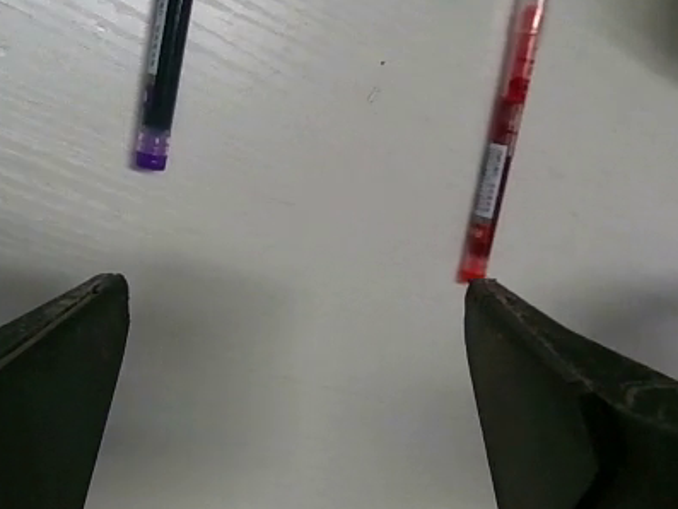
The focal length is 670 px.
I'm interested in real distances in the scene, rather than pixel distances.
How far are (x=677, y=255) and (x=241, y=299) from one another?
243 millimetres

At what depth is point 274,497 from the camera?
26.5cm

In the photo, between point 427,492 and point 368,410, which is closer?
point 368,410

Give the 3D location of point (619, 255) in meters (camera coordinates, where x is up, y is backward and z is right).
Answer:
(0.000, -0.331, 0.137)

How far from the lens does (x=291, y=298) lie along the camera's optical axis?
0.245 m

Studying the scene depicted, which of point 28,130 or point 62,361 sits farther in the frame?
point 28,130

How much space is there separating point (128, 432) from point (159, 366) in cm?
2.5

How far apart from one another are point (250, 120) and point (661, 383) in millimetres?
160

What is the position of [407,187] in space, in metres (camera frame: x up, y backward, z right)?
(0.026, -0.257, 0.026)

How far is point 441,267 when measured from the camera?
10.87 inches

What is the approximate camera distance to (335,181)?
0.790 ft

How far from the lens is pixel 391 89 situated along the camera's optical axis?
0.795 ft

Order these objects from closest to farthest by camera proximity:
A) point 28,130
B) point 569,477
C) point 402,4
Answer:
point 569,477, point 28,130, point 402,4

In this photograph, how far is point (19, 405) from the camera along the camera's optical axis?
0.097 meters

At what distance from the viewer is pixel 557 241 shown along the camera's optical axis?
12.07 inches

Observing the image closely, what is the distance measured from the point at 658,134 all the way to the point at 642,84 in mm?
28

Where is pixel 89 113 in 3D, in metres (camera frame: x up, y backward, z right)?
(0.042, -0.193, -0.074)

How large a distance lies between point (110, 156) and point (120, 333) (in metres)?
0.075

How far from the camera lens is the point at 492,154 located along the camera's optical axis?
0.268m

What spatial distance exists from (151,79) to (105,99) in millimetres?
15

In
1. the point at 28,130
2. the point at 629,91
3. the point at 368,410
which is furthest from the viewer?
the point at 629,91

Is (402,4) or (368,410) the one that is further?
(368,410)

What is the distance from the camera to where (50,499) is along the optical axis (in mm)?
109
